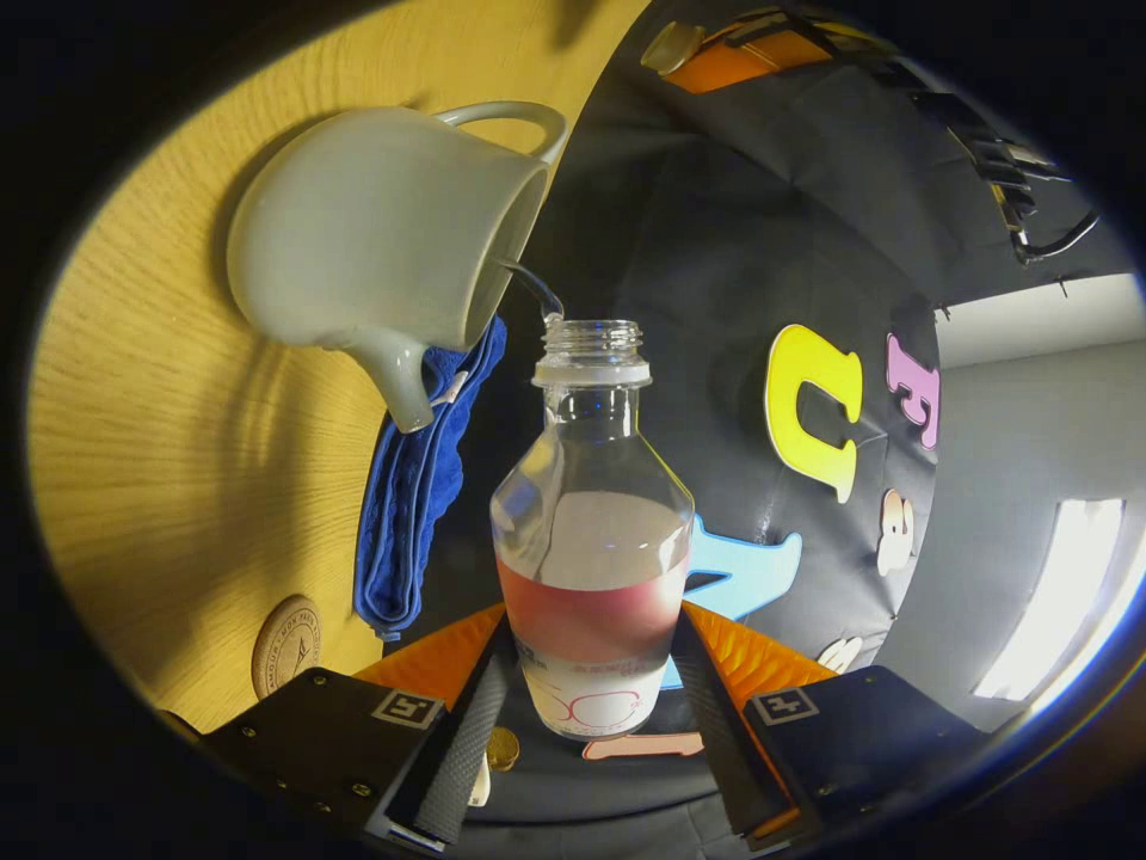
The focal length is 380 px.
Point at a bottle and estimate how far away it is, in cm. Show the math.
Pixel: (587, 503)
Endpoints: (492, 528), (690, 532)
Span in the image = sqrt((690 - 492)^2 + (532 - 528)^2) = 198 px
Physical span ≈ 5.1 cm
Depth = focal length * physical span / span in the image = 380 * 5.1 / 198 = 9.8 cm
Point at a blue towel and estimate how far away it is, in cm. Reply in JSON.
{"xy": [418, 467], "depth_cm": 25.8}
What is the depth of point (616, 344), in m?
0.091
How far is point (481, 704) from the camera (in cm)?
7.6
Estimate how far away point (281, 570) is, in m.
0.131
